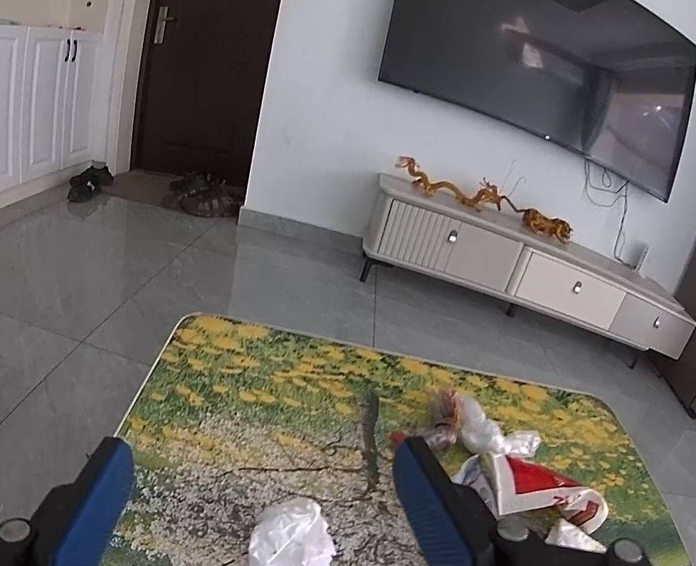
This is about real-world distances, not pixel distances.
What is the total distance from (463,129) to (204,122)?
1.550m

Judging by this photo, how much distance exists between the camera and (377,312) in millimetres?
1620

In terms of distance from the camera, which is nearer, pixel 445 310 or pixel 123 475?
pixel 123 475

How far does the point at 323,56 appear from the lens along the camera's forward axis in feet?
5.756

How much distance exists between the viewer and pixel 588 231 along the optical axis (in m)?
1.962

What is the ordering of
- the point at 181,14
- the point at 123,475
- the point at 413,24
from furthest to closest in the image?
the point at 181,14 → the point at 413,24 → the point at 123,475

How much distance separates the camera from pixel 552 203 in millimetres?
1920

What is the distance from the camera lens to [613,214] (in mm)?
1916

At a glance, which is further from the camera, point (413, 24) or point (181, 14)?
point (181, 14)

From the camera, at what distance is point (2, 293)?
3.556ft

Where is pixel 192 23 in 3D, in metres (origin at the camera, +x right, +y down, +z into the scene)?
(-0.860, -1.631, 2.229)

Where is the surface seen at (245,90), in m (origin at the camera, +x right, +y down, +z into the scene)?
(-0.562, -1.160, 2.376)

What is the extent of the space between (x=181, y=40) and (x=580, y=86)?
2.224 meters

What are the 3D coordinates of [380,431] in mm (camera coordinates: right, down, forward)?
(33, 134, 384)

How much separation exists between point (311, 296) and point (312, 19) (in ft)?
4.032

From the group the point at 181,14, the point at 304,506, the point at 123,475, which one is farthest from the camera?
the point at 181,14

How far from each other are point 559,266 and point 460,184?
22.37 inches

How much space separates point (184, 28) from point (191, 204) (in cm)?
123.8

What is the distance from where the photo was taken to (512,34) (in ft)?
5.238

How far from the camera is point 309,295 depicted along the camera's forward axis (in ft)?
5.270

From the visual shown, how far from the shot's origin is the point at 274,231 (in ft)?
6.838

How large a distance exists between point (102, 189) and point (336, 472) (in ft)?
7.728
